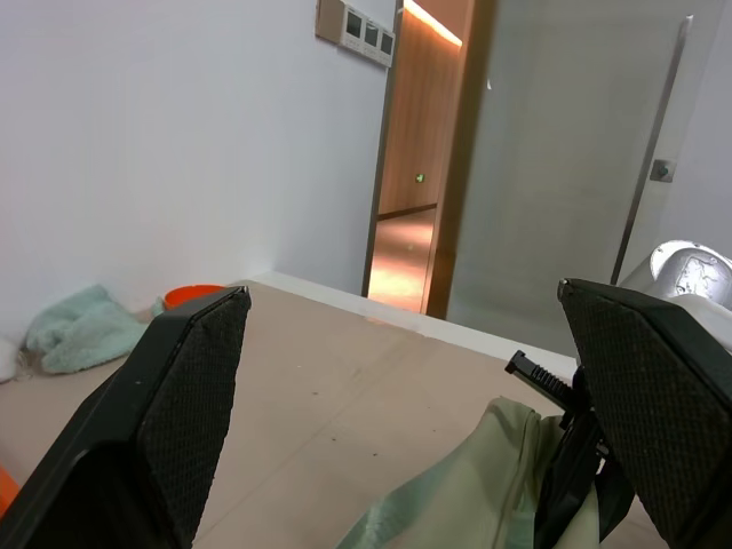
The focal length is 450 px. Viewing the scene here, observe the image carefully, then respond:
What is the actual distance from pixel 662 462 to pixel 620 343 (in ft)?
0.066

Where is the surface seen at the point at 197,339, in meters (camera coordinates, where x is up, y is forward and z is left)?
(-0.011, 0.074, 0.028)

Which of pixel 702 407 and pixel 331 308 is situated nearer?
pixel 702 407

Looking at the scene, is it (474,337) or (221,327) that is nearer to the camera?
(221,327)

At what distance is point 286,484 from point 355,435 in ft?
0.323

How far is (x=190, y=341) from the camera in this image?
0.235ft

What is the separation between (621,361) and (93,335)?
23.73 inches

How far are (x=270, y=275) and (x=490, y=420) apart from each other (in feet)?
2.400

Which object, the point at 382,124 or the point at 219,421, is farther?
the point at 382,124

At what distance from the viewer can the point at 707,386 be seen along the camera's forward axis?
61 millimetres

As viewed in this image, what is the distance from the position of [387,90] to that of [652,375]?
130.0cm

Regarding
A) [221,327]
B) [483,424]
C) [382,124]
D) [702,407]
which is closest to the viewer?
[702,407]

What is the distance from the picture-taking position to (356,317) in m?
0.799

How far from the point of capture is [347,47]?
1012mm

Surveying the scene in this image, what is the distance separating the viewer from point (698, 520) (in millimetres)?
63

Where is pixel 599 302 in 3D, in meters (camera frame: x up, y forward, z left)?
(-0.006, 0.087, -0.045)

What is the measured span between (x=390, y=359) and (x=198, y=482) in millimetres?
591

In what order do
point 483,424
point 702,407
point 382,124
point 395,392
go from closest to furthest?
1. point 702,407
2. point 483,424
3. point 395,392
4. point 382,124

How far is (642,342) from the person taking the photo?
0.073 metres

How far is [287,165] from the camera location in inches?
36.90

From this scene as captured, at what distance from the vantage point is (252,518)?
35.6cm

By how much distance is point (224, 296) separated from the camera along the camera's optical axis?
9.0 cm

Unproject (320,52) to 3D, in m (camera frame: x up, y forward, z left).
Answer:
(0.465, 0.946, 0.100)
